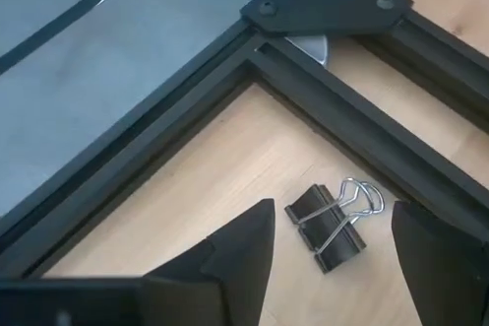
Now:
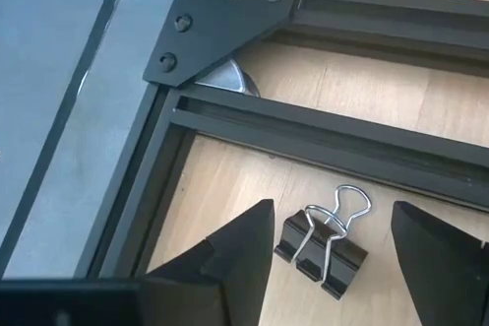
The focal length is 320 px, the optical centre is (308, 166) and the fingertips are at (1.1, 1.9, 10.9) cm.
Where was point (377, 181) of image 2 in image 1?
[402, 190]
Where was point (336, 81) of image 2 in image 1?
[395, 98]
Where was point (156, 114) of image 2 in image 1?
[236, 47]
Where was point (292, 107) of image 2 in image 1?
[359, 96]
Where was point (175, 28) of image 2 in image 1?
out of view
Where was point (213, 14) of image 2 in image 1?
out of view
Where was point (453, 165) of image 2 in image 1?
[472, 204]
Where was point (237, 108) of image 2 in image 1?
[311, 75]
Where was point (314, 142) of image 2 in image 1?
[364, 133]
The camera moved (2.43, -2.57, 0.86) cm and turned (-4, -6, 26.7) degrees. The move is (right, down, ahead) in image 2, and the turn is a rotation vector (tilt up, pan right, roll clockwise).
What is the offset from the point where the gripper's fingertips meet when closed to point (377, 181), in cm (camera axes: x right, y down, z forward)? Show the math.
In image 1: (402, 190)
Lens distortion: small
Without the rotation = (402, 190) rotated by (4, 6, -26.7) degrees = (434, 114)
Shift in y = 114 - 181 = -67 px
Pixels from centre = 114 - 166 = -52 px
Depth = (focal length × move down - pixels from centre × move ahead) / shift = (320 × (-2.57) - (-52) × 0.86) / (-67) = (-822.4 - (-44.72)) / (-67) = -777.68 / (-67) = 11.6 cm
Right of the camera = (x - centre x) × depth / focal length = (377 - 308) × 11.6 / 320 = 2.5 cm
Down from the camera = (y - centre y) × depth / focal length = (181 - 166) × 11.6 / 320 = 0.5 cm
Offset = (right, down, depth) - fingertips = (2.5, 0.5, 11.6) - (1.1, 1.9, 10.9) = (1.4, -1.4, 0.7) cm
Would closing now pinch that exact spot? maybe
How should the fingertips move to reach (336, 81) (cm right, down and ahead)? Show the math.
In image 1: (395, 98)
Lens distortion: small
Without the rotation = (395, 98) rotated by (4, 6, -26.7) degrees = (385, 31)
Shift in y = 31 - 81 = -50 px
Pixels from centre = 31 - 166 = -135 px
Depth = (focal length × move down - pixels from centre × move ahead) / shift = (320 × (-2.57) - (-135) × 0.86) / (-50) = (-822.4 - (-116.1)) / (-50) = -706.3 / (-50) = 14.1 cm
Right of the camera = (x - centre x) × depth / focal length = (336 - 308) × 14.1 / 320 = 1.2 cm
Down from the camera = (y - centre y) × depth / focal length = (81 - 166) × 14.1 / 320 = -3.7 cm
Offset = (right, down, depth) - fingertips = (1.2, -3.7, 14.1) - (1.1, 1.9, 10.9) = (0.1, -5.6, 3.2) cm
Would closing now pinch that exact spot? no
